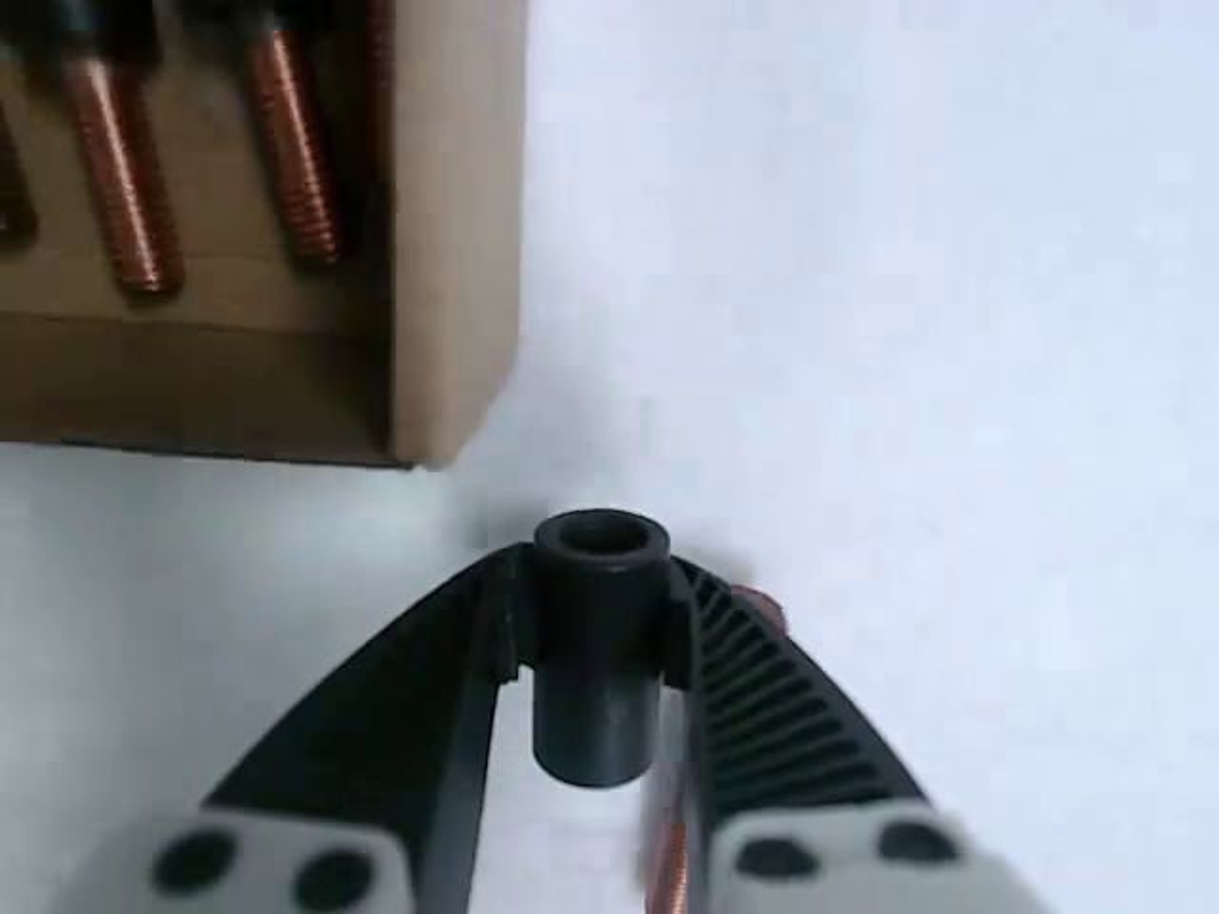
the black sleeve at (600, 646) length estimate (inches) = 1.7
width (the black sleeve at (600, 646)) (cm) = 2.1
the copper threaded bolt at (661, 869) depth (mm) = 167
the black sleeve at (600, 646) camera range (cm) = 12.1
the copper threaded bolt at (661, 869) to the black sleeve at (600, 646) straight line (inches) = 2.8
